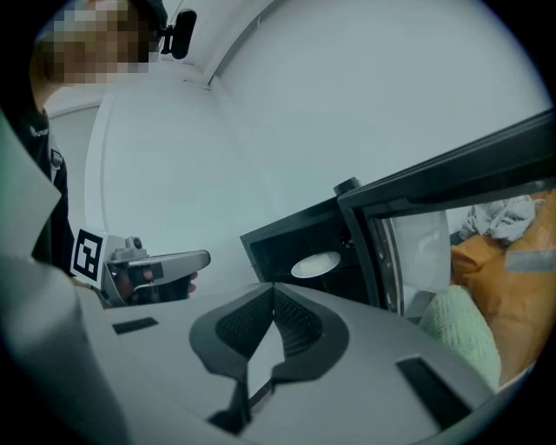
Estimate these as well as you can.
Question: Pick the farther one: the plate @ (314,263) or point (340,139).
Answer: point (340,139)

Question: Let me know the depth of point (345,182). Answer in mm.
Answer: 168

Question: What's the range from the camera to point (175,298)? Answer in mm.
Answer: 142

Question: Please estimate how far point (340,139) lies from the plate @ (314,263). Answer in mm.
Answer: 611

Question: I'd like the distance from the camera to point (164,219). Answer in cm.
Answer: 54.1

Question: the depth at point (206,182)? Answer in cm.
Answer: 75.3

